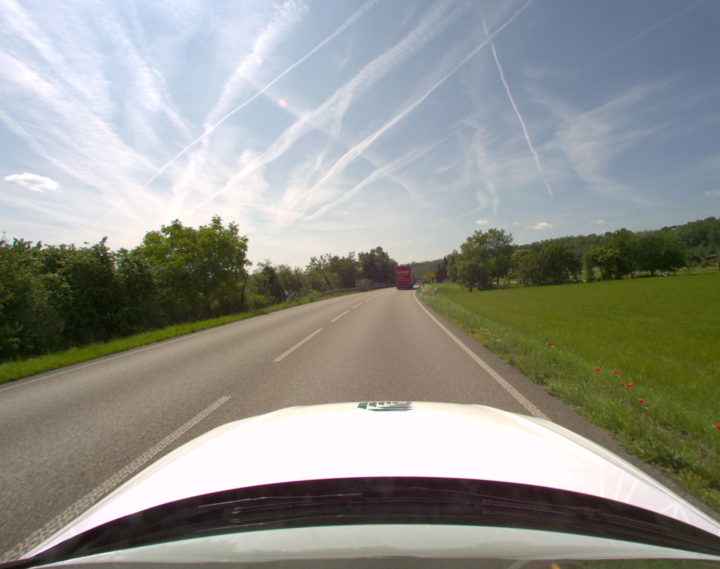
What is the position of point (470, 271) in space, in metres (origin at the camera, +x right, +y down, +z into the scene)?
(23.57, -2.64, 68.67)

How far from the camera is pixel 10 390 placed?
535 cm

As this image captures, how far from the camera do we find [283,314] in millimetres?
16135

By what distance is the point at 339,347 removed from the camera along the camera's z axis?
7396 millimetres

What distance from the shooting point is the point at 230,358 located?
270 inches

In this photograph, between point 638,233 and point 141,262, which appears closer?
point 141,262

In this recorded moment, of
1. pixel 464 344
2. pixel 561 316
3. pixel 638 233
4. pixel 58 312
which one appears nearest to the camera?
pixel 464 344

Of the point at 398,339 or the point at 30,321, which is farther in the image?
the point at 30,321

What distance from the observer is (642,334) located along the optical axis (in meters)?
11.9

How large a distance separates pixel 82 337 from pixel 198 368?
24.5 feet

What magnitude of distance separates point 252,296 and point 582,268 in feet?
216

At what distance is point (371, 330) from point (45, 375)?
6.85 metres

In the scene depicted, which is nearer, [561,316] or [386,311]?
[386,311]

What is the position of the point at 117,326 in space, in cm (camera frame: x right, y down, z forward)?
(-828, 140, 1197)

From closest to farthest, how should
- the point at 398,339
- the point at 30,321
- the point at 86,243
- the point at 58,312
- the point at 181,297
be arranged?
the point at 398,339, the point at 30,321, the point at 58,312, the point at 86,243, the point at 181,297

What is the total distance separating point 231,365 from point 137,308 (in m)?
8.63

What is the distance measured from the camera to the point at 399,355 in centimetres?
658

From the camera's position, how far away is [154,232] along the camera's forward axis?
1873cm

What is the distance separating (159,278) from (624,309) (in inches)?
961

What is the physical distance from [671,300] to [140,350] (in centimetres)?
2830

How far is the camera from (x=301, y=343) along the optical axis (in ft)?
26.2

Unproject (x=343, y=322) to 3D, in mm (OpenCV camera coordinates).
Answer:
(-552, 1318, 11943)

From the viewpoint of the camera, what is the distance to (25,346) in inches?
351
